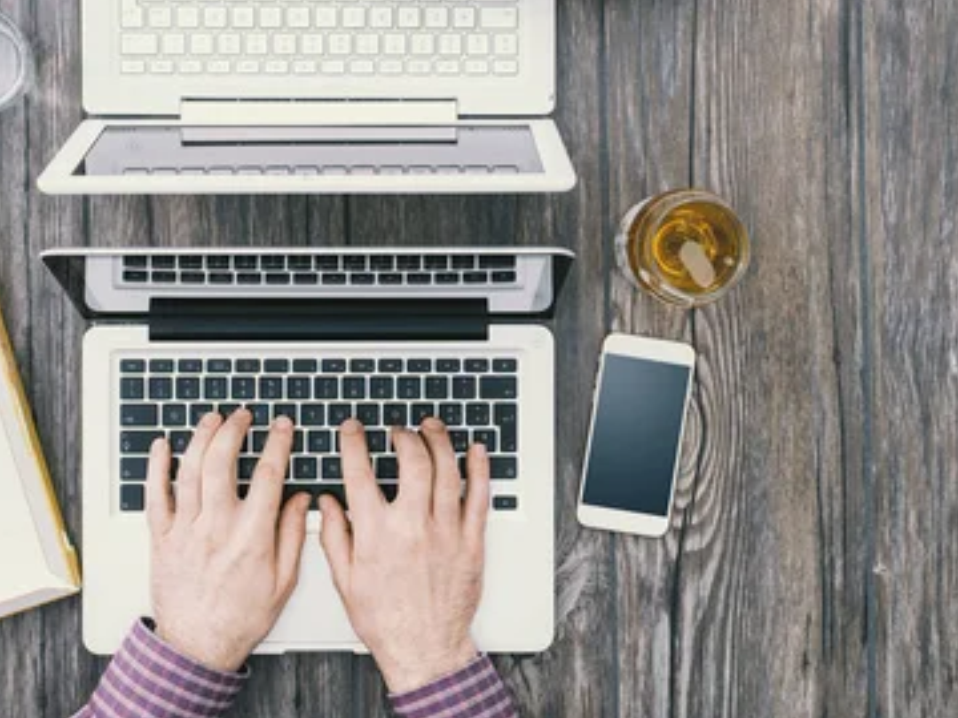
Taking depth into account, what's the distance between the silver laptop at (296, 33) and the white smartphone at (637, 434)? Answer in a sentence. Going straight from the silver laptop at (296, 33) to the white smartphone at (637, 434) covers 0.366 m.
Give me the depth of the laptop keyboard at (320, 413). Answer in a sentence. The depth of the laptop keyboard at (320, 413) is 1.072 m.
How far does the white laptop keyboard at (302, 11) lie from the point of view of this shot? Answer in a sentence. Measured from the camera, the white laptop keyboard at (302, 11) is 1.057 m away.
Depth reading at the silver laptop at (296, 33)? Answer in a sentence. From the lens, the silver laptop at (296, 33) is about 1.055 m away.
Quick one: depth of the white smartphone at (637, 434)? Answer in a sentence. The white smartphone at (637, 434) has a depth from the camera of 1.093 m.
